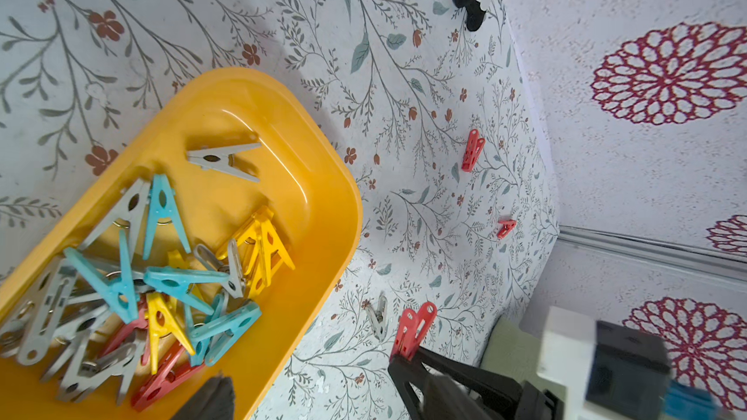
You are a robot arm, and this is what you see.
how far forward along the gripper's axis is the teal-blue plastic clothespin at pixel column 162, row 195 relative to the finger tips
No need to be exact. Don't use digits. one hundred twenty-eight millimetres
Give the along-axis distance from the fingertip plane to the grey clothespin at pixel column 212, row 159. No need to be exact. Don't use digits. one hundred fifty-three millimetres
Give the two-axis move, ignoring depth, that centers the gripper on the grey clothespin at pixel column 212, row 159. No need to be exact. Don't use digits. left: ninety-one millimetres, then up: thirty-one millimetres
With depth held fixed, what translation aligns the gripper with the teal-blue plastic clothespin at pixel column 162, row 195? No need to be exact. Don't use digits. left: one hundred nineteen millimetres, then up: thirteen millimetres
